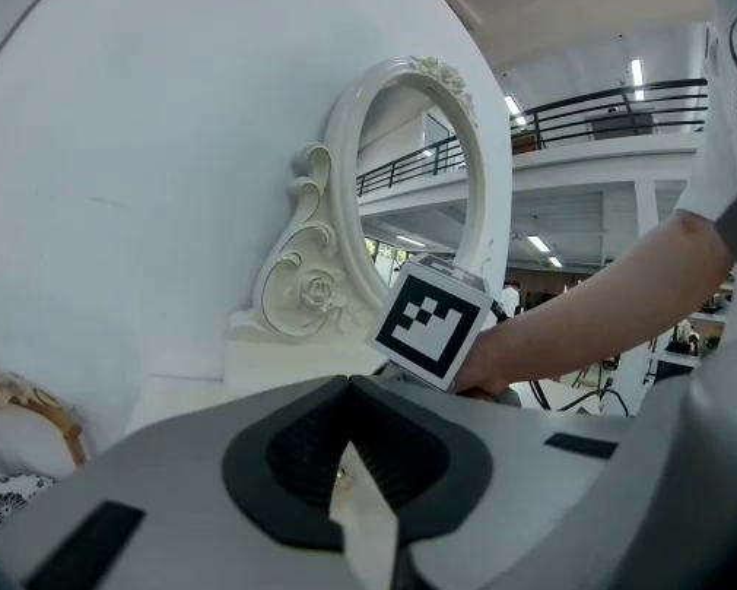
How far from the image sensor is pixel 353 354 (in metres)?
0.39

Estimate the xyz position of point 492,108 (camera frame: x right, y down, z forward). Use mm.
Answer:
(557, -773, 681)

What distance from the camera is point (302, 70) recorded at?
0.28 m

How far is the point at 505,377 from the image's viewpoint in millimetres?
164

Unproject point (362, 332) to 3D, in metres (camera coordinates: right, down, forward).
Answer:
(-0.011, 0.072, 0.426)

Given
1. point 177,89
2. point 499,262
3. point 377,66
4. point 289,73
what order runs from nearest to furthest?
point 177,89, point 289,73, point 377,66, point 499,262

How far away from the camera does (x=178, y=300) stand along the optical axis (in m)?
0.27

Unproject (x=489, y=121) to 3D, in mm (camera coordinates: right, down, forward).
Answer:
(496, -659, 651)

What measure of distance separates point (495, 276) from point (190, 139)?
35.83 inches

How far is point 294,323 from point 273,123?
1.118ft

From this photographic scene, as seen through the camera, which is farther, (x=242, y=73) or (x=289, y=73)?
(x=289, y=73)

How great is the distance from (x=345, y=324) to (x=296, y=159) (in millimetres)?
300

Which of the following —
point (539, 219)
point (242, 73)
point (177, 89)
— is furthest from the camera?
point (539, 219)

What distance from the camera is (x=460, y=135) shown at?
54.9 cm

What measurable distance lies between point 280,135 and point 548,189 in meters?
3.16

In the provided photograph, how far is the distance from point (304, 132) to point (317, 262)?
0.24 meters

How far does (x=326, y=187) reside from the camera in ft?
1.04

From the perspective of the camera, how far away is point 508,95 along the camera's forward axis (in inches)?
121.18

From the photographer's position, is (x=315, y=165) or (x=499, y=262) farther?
(x=499, y=262)

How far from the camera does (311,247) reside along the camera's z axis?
33.0cm

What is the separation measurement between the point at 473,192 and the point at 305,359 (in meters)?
0.66

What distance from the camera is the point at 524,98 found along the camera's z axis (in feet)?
9.76

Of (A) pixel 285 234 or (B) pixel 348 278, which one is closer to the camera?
(A) pixel 285 234
